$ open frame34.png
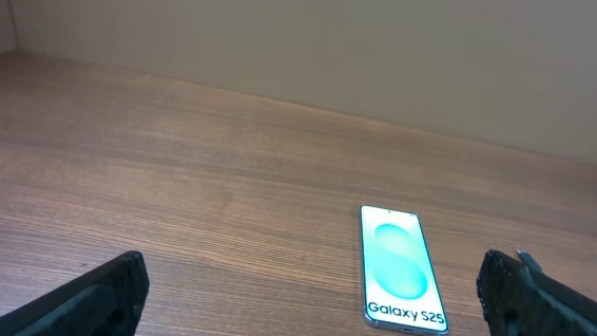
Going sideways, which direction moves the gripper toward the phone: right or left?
Right.
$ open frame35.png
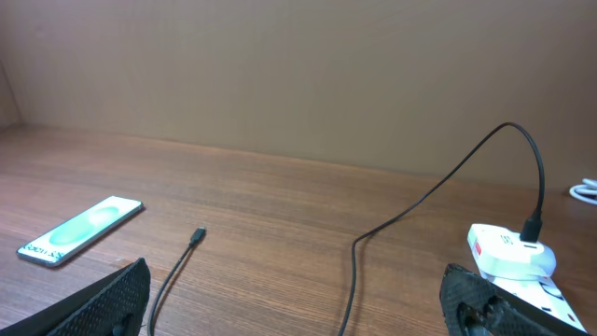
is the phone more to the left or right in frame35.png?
Left.
